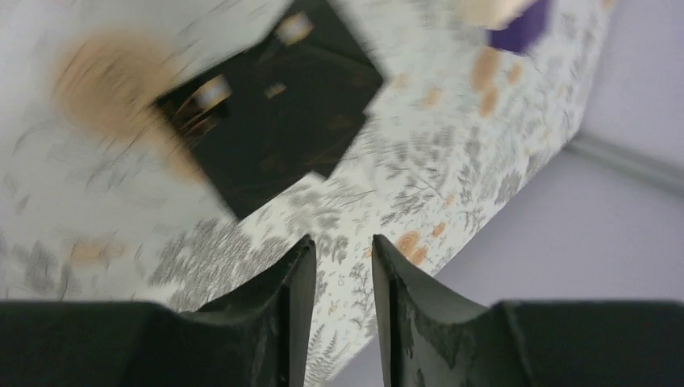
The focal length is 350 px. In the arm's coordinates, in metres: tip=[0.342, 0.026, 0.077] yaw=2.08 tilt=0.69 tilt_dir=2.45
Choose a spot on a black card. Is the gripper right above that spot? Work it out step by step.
Black card: pixel (267, 117)
Spot straight below the gripper: (260, 165)
Gap right in the picture ≈ 0.009 m
Gap up in the picture ≈ 0.027 m
Picture right, in the arm's axes = (cos(yaw), sin(yaw)) = (cos(2.08), sin(2.08)) = (-0.487, 0.873)
Picture up, in the arm's axes = (-sin(yaw), cos(yaw)) = (-0.873, -0.487)
Move = gap right * picture right + gap up * picture up = 0.009 * (-0.487, 0.873) + 0.027 * (-0.873, -0.487) = (-0.028, -0.005) m
Goal = tip + move = (0.342, 0.026) + (-0.028, -0.005) = (0.314, 0.021) m
Length of the move = sqrt((-0.028)^2 + (-0.005)^2) = 0.028 m
Lined up (within 0.02 m)? 0.028 >= 0.02, so no
